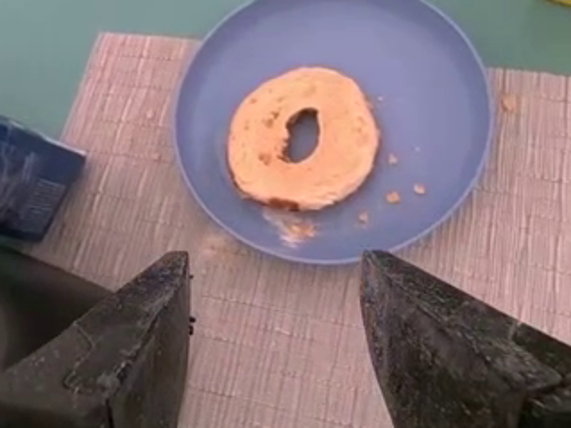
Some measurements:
Q1. Is the spot at pixel (528,61) at less than 20 cm from the camera?
A) No B) Yes
A1. A)

Q2. Is the spot at pixel (332,249) at less than 17 cm from the camera?
A) No B) Yes
A2. A)

Q3. Is the spot at pixel (410,36) at less than 20 cm from the camera?
A) No B) Yes
A3. A)

Q4. Is the spot at pixel (455,110) at less than 80 cm from the camera?
A) No B) Yes
A4. B)

Q5. Is the spot at pixel (244,239) at less than 70 cm from the camera?
A) Yes B) No
A5. A)

Q6. Is the spot at pixel (412,172) at less than 90 cm from the camera?
A) Yes B) No
A6. A)

Q7. Estimate how far from the lens the spot at pixel (24,285) is.
A) 5.0 cm B) 10.5 cm C) 21.8 cm D) 2.4 cm
A7. C)

Q8. What is the distance between the spot at pixel (455,110) and the spot at pixel (24,285), measured point to point?
A) 5.4 cm B) 15.8 cm C) 27.1 cm D) 9.2 cm
A8. C)

